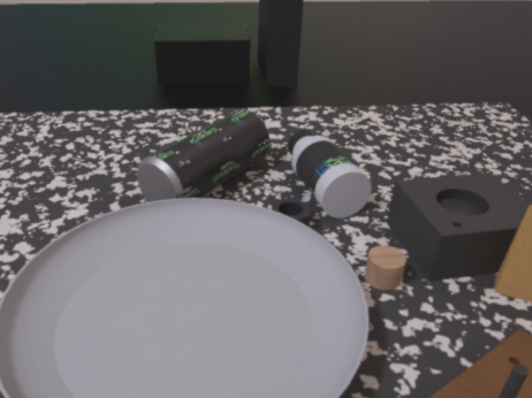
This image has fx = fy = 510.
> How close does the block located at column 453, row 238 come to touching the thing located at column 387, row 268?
2 cm
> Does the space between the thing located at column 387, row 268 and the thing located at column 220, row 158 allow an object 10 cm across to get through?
yes
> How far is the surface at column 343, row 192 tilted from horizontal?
90°
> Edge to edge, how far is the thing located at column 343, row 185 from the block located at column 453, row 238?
2 cm
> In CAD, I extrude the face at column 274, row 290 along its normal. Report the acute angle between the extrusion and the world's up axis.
0°
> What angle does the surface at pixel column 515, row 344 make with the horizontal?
0°
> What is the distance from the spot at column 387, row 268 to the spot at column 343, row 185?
9 cm
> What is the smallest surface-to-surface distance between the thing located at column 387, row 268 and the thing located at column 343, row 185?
7 cm
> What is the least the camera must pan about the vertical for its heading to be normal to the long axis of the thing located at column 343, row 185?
71°
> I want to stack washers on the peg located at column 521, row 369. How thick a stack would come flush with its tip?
6 cm
